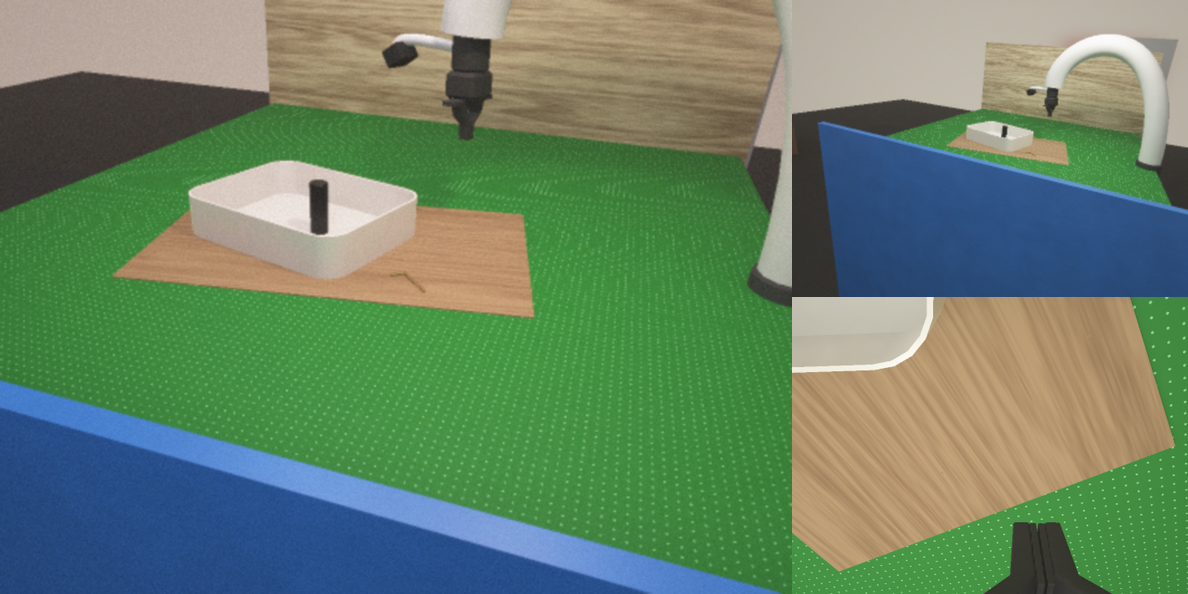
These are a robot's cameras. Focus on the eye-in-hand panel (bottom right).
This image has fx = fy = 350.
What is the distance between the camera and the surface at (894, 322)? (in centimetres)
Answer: Around 20.3 centimetres.
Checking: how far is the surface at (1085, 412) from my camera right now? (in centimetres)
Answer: Close to 23.6 centimetres.
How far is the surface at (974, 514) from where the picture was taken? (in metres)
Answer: 0.291 metres, roughly.
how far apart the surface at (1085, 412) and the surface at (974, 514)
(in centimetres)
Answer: Around 12.2 centimetres, point to point.
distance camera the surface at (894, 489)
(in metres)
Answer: Approximately 0.278 metres.
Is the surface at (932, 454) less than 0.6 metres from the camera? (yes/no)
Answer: Yes
